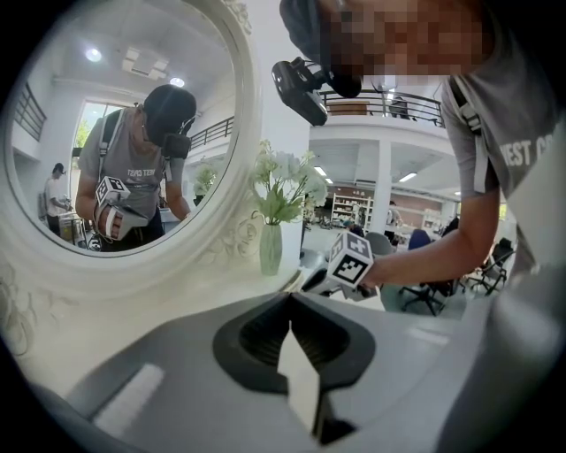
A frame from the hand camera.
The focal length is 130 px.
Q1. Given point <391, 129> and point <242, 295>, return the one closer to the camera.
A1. point <242, 295>

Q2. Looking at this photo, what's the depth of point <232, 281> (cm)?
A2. approximately 28.1 cm

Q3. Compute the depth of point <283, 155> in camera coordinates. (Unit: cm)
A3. approximately 23.1 cm

